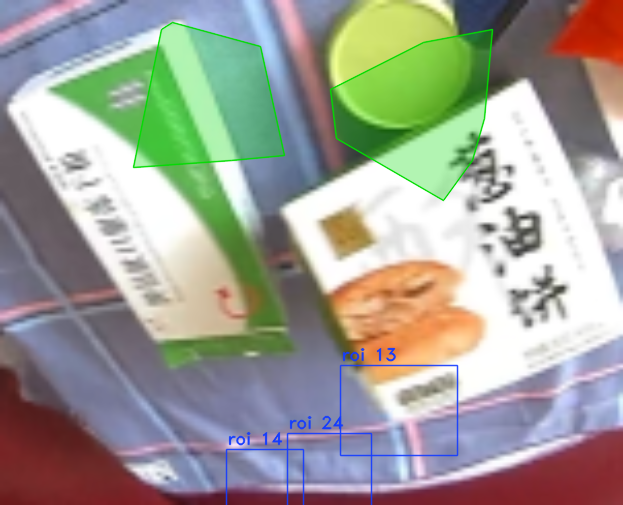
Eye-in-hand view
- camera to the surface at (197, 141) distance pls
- About 8.1 inches.
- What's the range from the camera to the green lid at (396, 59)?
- Close to 8.2 inches.
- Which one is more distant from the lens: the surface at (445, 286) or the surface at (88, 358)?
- The surface at (88, 358) is more distant.
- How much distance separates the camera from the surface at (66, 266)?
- 11.6 inches, roughly.
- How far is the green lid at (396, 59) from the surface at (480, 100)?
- 1.7 inches or so.
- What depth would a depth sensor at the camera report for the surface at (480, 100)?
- The camera is 7.0 inches from the surface at (480, 100).
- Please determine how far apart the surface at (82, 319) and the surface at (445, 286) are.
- Close to 8.9 inches.
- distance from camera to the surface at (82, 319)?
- I'd estimate 12.6 inches.
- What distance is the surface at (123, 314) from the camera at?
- The camera is 12.4 inches from the surface at (123, 314).
